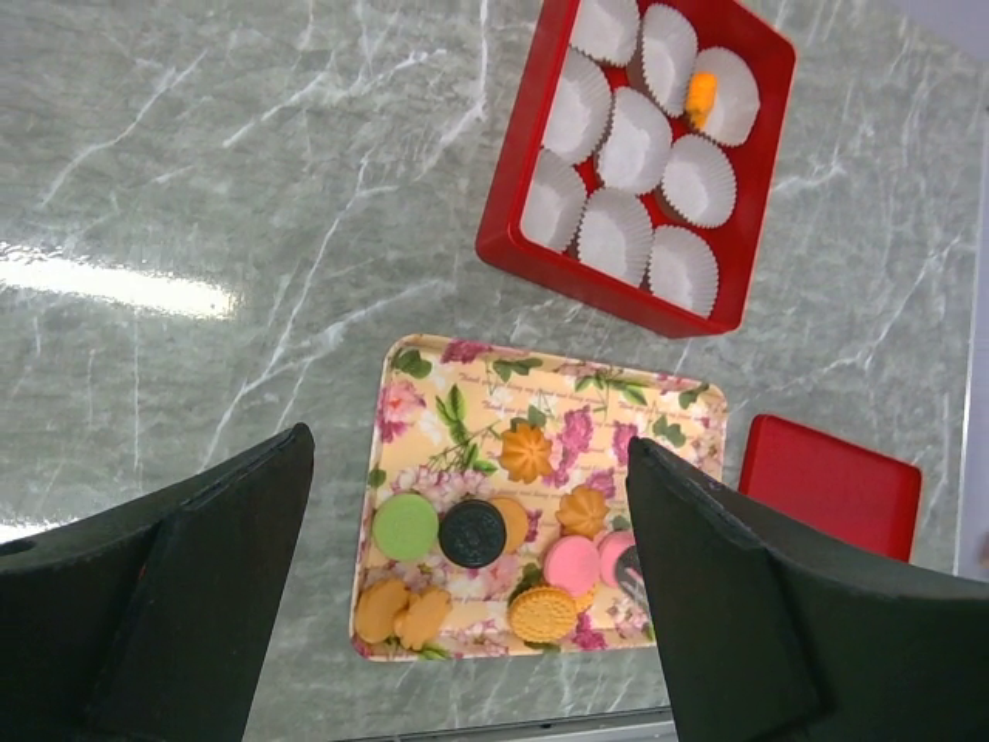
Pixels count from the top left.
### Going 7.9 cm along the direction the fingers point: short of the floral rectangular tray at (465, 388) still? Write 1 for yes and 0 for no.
1

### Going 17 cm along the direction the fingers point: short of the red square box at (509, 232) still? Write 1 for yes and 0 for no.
1

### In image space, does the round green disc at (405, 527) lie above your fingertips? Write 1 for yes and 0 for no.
0

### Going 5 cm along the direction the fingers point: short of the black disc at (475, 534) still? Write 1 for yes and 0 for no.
1

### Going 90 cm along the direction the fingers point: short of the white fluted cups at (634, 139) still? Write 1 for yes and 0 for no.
0

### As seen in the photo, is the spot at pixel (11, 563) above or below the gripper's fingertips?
below

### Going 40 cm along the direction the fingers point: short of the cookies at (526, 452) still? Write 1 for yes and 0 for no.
0

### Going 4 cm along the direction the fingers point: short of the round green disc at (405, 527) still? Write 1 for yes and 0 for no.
1

